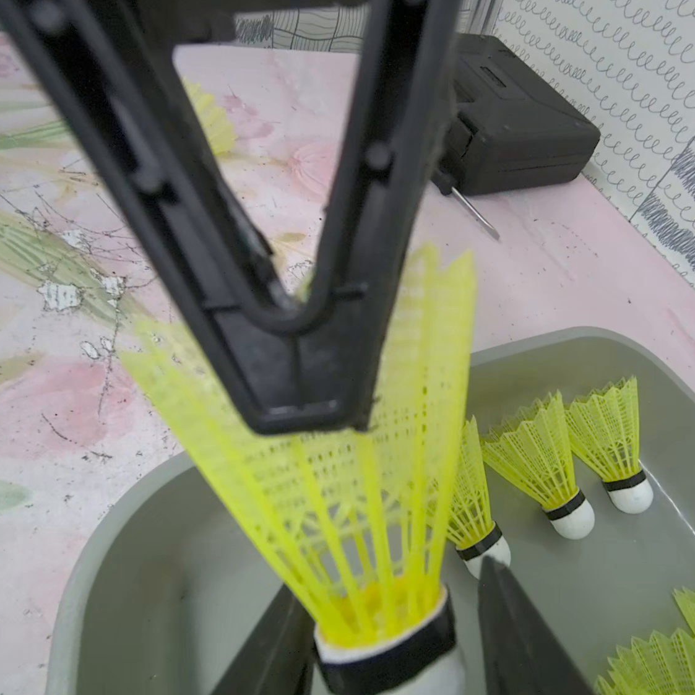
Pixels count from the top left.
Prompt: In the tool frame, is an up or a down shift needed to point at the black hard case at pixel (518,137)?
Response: Up

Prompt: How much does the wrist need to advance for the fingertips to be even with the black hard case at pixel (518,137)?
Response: 0.409m

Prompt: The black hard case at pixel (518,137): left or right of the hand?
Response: Right

